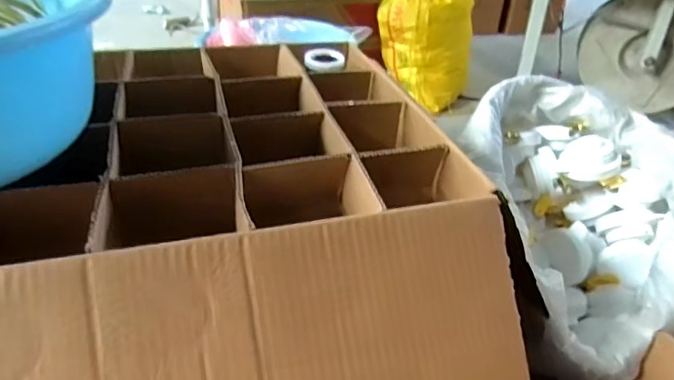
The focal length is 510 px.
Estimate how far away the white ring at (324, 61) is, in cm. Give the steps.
Opposite edges: (303, 59), (345, 59)
Actual span ≈ 6.3 cm
Span in pixels = 345 - 303 = 42 px
Depth = focal length · actual span / span in pixels = 510 · 6.3 / 42 = 76.5 cm
